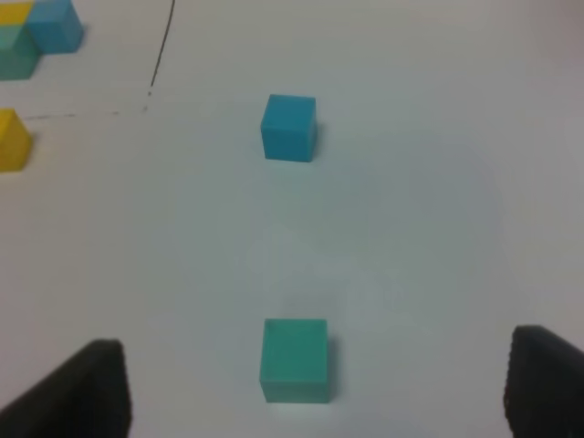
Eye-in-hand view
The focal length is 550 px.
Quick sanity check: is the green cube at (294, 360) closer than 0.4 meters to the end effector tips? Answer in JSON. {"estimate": true}
